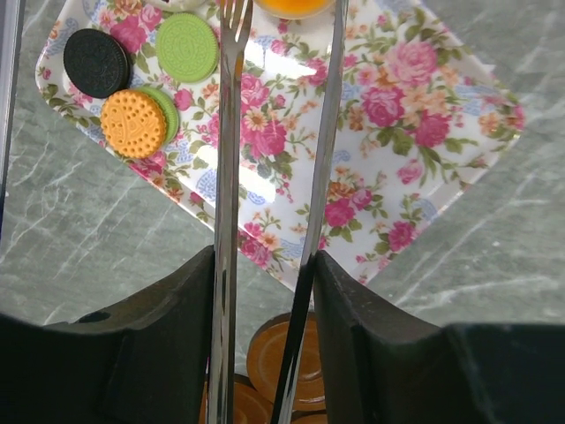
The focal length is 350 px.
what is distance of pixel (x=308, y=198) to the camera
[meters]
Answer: 0.276
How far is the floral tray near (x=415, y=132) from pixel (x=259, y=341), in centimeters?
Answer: 22.1
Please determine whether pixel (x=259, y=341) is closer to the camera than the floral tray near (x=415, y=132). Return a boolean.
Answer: False
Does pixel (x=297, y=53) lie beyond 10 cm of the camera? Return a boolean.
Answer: True
